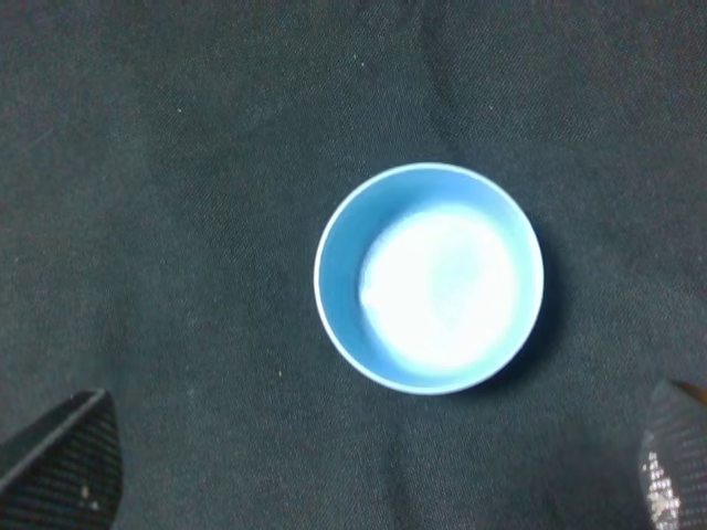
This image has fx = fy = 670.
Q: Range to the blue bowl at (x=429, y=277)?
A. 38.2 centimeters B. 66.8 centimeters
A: A
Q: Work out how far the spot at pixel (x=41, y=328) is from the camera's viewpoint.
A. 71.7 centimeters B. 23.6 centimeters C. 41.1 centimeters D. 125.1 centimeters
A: C
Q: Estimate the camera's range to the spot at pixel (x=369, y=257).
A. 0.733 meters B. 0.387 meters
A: B
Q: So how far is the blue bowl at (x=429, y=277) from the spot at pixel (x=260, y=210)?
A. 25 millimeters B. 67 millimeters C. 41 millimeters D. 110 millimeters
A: D
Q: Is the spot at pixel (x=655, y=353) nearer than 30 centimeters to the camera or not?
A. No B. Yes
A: A
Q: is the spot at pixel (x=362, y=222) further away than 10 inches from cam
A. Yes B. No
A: A
